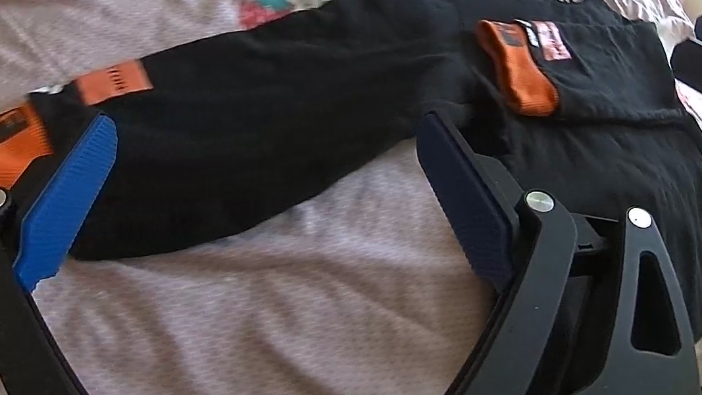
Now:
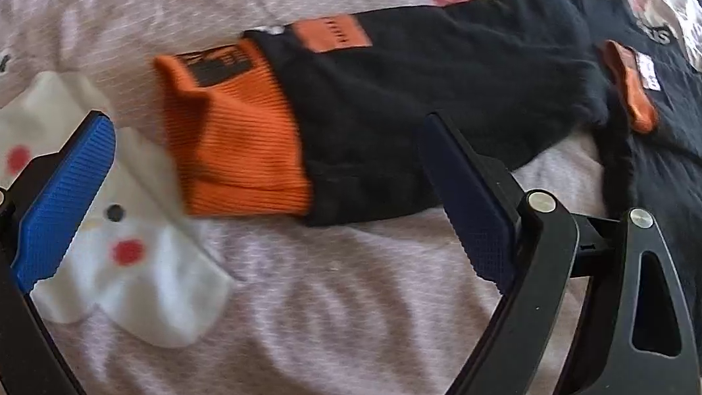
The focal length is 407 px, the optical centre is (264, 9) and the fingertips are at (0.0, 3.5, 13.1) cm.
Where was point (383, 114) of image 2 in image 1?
[144, 157]
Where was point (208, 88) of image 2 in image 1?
out of view
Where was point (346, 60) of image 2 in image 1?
[120, 108]
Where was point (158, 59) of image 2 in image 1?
out of view
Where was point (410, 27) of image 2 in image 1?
[201, 61]
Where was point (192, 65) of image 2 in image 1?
out of view
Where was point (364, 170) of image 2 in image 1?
[115, 214]
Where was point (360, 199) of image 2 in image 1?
[114, 239]
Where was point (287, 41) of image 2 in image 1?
[61, 98]
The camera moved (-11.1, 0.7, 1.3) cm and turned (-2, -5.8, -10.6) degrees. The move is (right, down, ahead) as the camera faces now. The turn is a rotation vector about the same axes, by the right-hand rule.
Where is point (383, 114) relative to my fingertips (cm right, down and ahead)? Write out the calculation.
Match in image 1: (144, 157)
Lens distortion: too large to triangulate
Estimated depth ≈ 18.7 cm
Right of the camera ≈ 5.8 cm
Down from the camera ≈ 5.1 cm
From the fingertips = (right, down, depth) - fingertips = (5.8, 5.1, 18.7) - (0.0, 3.5, 13.1) = (5.8, 1.6, 5.6) cm
Between the fingers? no
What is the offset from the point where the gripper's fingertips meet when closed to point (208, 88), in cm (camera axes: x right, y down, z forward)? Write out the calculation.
Match in image 1: out of view, so can't triangulate
Estimated depth ≈ 16.6 cm
Right of the camera = (x - centre x) × depth / focal length = (208 - 264) × 16.6 / 407 = -2.3 cm
Down from the camera = (y - centre y) × depth / focal length = (88 - 9) × 16.6 / 407 = 3.2 cm
From the fingertips = (right, down, depth) - fingertips = (-2.3, 3.2, 16.6) - (0.0, 3.5, 13.1) = (-2.3, -0.3, 3.5) cm
Between the fingers? no
